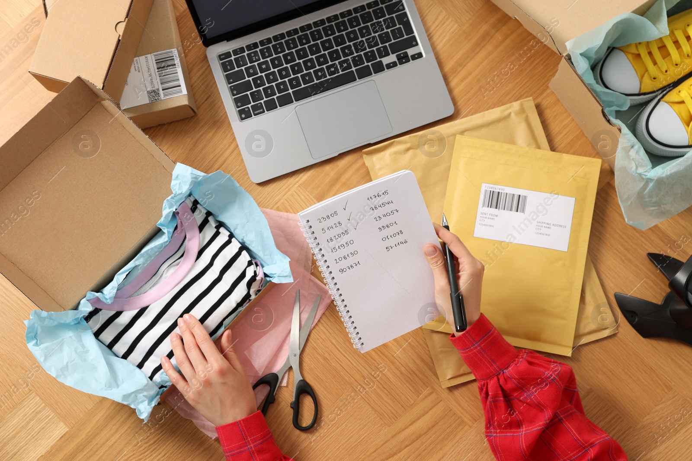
Can u tell how long the black pen seen at (455, 286) is
Answer in m. Answer in a sentence. It comes to about 0.154 meters.
Teleop here, how wide is the spiral notebook seen at (376, 257) so I can set the jaws in m? Tell me briefly. About 0.158 meters across.
From end to end, how long is the scissors seen at (294, 364) in m? Tell me briefly. About 0.196 meters, I think.
closest to cam between the spiral notebook seen at (376, 257) and the yellow padded envelope seen at (434, 195)? Answer in a sentence. It looks like the spiral notebook is nearer.
What would you say the width of the yellow padded envelope seen at (434, 195) is in m? Tell me briefly. 0.204 meters, roughly.
How wide should I open the fingers to get around the black pen seen at (455, 286) in m? Tell me briefly. Approximately 0.011 meters.
In this picture, how far from the camera is the scissors seen at (294, 364) in m? Tell me briefly. 0.740 meters.
